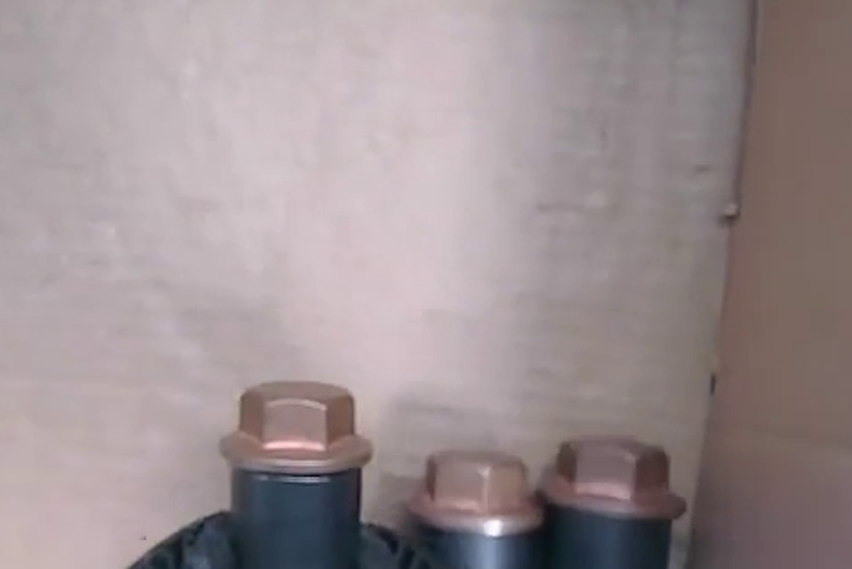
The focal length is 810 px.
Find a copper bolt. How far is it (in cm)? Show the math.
Pixel: (600, 475)
Endpoints: (611, 514), (621, 437)
Size in the image = √((621 - 611)² + (514 - 437)²) = 78 px
True size ≈ 1.2 cm
Depth = focal length × true size / size in the image = 810 × 1.2 / 78 = 12.5 cm
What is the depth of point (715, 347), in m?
0.137
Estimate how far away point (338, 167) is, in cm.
14.3
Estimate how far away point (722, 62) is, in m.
0.137
